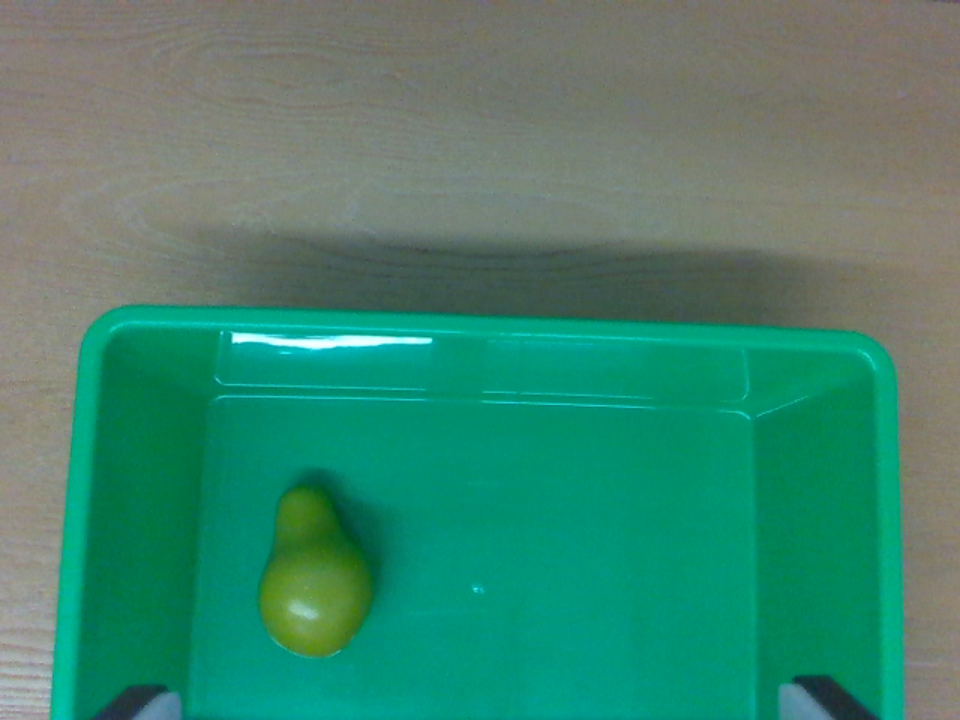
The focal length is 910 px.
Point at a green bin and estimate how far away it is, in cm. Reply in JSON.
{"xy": [480, 323], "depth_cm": 45.0}
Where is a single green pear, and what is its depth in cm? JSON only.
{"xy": [315, 578], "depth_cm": 50.0}
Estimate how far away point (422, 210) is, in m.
0.590
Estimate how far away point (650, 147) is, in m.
0.600
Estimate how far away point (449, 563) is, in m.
0.565
